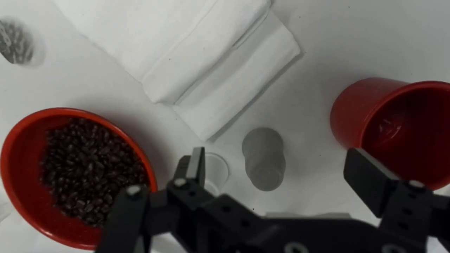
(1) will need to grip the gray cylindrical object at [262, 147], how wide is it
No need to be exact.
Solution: Roughly 4 cm
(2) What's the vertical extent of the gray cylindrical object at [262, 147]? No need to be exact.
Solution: Roughly 7 cm
